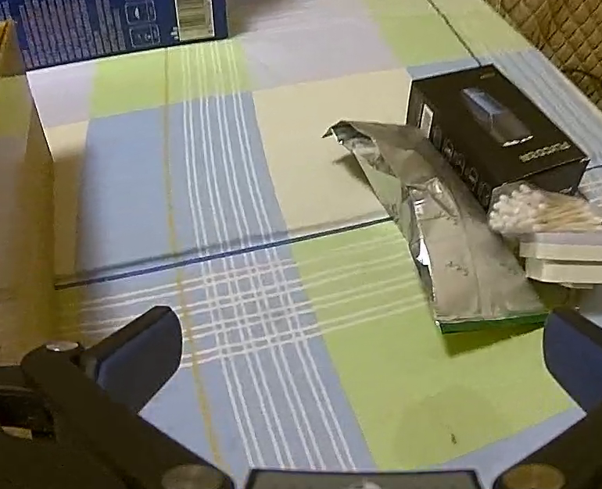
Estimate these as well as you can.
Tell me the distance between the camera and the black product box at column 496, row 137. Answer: 15.3 inches.
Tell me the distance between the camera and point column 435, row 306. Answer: 12.3 inches.
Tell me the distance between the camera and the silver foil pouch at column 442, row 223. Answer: 13.1 inches.
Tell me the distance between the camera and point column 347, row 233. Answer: 15.5 inches.
